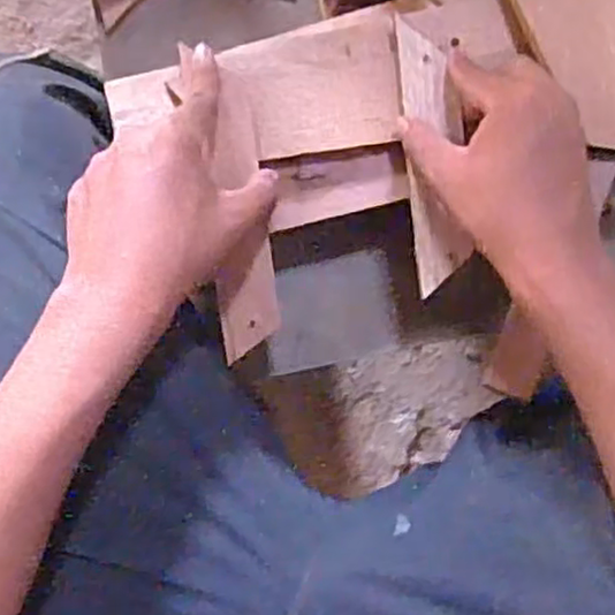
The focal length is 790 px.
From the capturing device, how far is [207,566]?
0.408 m

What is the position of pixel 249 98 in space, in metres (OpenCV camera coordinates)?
(-0.035, -0.124, 0.486)

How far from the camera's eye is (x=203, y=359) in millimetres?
456

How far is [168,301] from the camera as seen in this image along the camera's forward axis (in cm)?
39.2

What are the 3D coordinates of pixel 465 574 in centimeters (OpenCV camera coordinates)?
(8.3, 14.0, 40.6)

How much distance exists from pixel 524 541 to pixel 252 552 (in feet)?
0.479

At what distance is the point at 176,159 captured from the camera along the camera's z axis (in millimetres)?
402

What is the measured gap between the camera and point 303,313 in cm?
52.2

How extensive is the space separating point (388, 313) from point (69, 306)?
0.775 ft

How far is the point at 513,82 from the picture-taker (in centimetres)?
42.4

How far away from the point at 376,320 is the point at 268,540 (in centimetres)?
18.5

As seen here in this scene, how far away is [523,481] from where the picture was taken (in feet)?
1.497

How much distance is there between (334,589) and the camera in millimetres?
405

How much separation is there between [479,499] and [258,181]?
21.7 centimetres

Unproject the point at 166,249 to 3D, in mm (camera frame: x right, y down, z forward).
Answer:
(-70, -28, 392)

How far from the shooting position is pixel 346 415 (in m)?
0.962

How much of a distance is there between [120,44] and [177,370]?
22.9 centimetres
